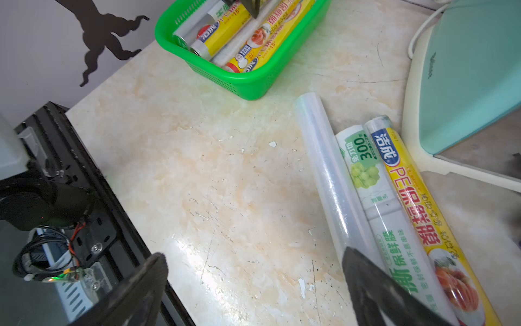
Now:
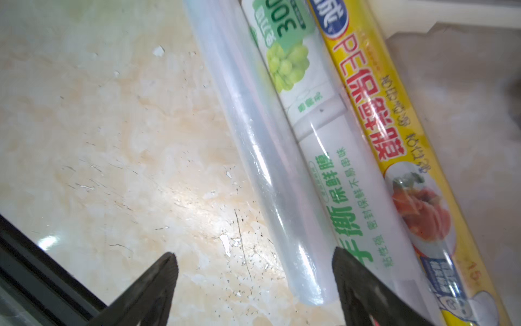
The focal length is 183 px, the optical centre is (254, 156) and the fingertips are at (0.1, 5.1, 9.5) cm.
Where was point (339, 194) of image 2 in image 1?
[400, 260]
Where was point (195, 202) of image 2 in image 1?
[282, 247]
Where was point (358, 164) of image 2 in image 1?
[412, 242]
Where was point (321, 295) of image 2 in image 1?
out of view
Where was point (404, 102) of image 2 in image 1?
[436, 211]
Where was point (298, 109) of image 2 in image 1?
[371, 200]
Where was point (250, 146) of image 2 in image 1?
[337, 213]
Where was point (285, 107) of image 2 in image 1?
[361, 197]
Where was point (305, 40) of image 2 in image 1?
[377, 165]
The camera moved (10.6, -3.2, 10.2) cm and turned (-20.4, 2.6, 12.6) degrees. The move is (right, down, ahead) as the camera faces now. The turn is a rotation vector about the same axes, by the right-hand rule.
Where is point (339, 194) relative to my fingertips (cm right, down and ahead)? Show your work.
Match in image 1: (400, 260)
Lens distortion: small
Corrected for the turn = (400, 260) rotated by (20.4, -2.6, -12.6) degrees = (384, 156)
Disparity in x = 384 − 339 = 45 px
Pixels from centre = 384 − 254 = 130 px
Depth = (focal length × move right − pixels from centre × move ahead) ÷ disparity = (183 × 10.6 − 130 × 10.2) ÷ 45 = (1939.8 − 1326) ÷ 45 = 613.8 ÷ 45 = 13.6 cm
Right of the camera ≈ 6.4 cm
Down from the camera ≈ 2.6 cm
Offset = (right, down, depth) − fingertips = (6.4, 2.6, 13.6) − (0.1, 5.1, 9.5) = (6.3, -2.5, 4.1) cm
Would the fingertips close on that exact spot? no
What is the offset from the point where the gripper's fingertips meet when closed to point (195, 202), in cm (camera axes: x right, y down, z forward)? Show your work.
Match in image 1: (282, 247)
Lens distortion: small
Corrected for the turn = (282, 247) rotated by (20.4, -2.6, -12.6) degrees = (282, 169)
Disparity in x = 282 − 195 = 87 px
Pixels from centre = 282 − 254 = 28 px
Depth = (focal length × move right − pixels from centre × move ahead) ÷ disparity = (183 × 10.6 − 28 × 10.2) ÷ 87 = (1939.8 − 285.6) ÷ 87 = 1654.2 ÷ 87 = 19.0 cm
Right of the camera ≈ -6.1 cm
Down from the camera ≈ 4.5 cm
Offset = (right, down, depth) − fingertips = (-6.1, 4.5, 19.0) − (0.1, 5.1, 9.5) = (-6.2, -0.6, 9.5) cm
Would the fingertips close on that exact spot? no
